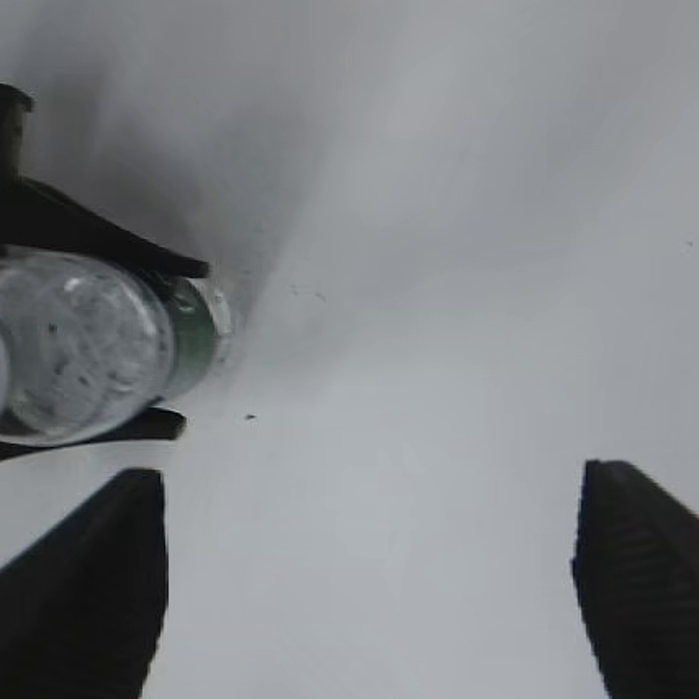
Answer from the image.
- What's the forward offset of the bottle at (x=84, y=347) from the fingertips along the tool axis? Answer in inches. Digits only.
= 4.2
- Does the hand's line of travel pass the bottle at (x=84, y=347) at a distance of 1.3 inches or less?
= Nope.
